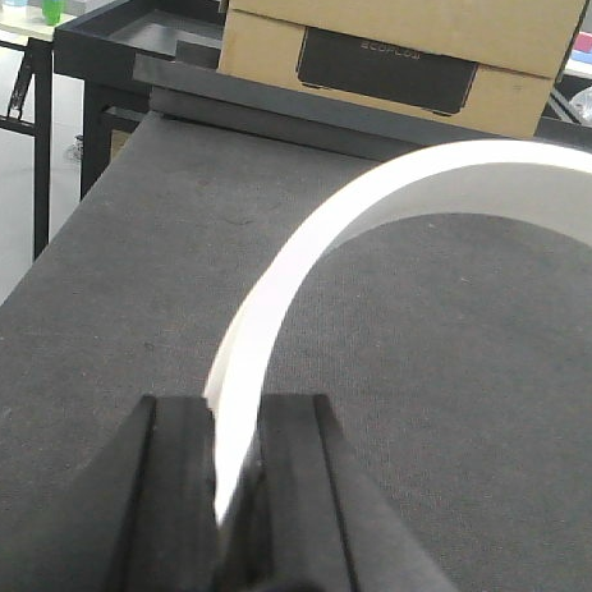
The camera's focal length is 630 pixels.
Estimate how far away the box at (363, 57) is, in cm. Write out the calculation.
Physical size ≈ 48.4 cm
Endpoints: (221, 57), (565, 57)
Size in pixels = 565 − 221 = 344 px
Depth = focal length × physical size ÷ size in pixels = 630 × 48.4 ÷ 344 = 88.6 cm
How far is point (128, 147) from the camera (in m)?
0.89
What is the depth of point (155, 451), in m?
0.09
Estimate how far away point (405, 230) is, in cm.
78.8
